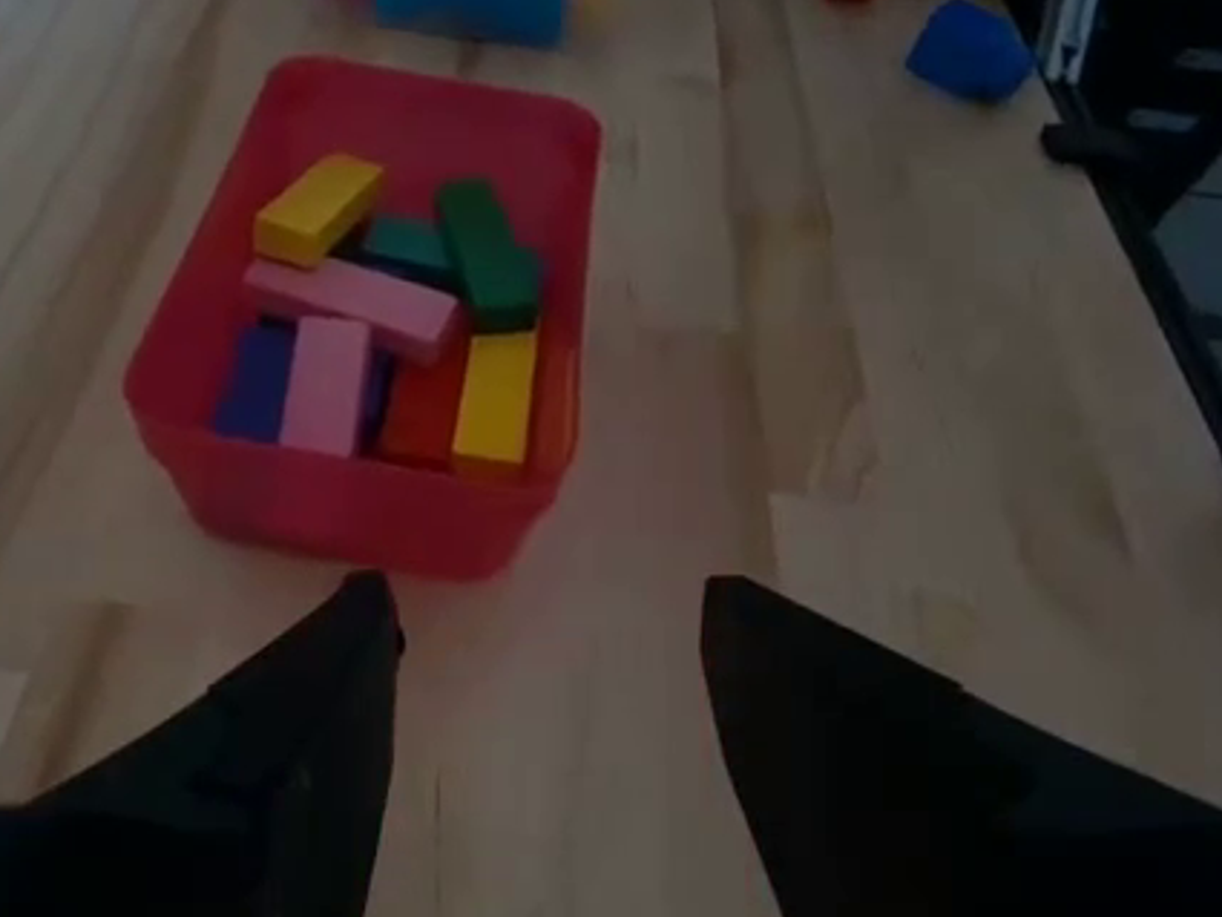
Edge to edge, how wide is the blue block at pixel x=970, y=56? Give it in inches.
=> Roughly 2.3 in.
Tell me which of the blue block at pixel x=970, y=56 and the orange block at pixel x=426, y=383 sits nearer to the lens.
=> the orange block
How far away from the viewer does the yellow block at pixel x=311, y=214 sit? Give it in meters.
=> Somewhere near 0.338 m.
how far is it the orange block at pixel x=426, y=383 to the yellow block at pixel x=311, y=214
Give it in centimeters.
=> About 7.5 cm, straight-line.
